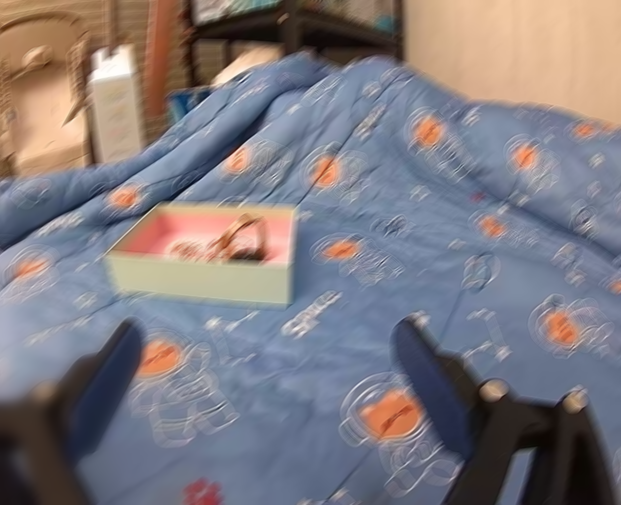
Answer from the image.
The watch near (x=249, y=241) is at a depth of 44.6 centimeters.
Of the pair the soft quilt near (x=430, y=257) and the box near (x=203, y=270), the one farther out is the soft quilt.
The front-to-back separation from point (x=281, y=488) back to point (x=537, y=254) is 26.2 centimeters.
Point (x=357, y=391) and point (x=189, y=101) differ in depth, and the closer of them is point (x=357, y=391).
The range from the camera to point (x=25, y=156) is 89.4 centimeters.
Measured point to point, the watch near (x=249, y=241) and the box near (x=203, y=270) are 14.2 centimeters apart.
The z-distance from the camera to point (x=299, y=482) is 16.8 centimeters.
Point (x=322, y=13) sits 78.6 centimeters from the camera.
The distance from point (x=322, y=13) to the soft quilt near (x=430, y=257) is 79.5 centimeters.
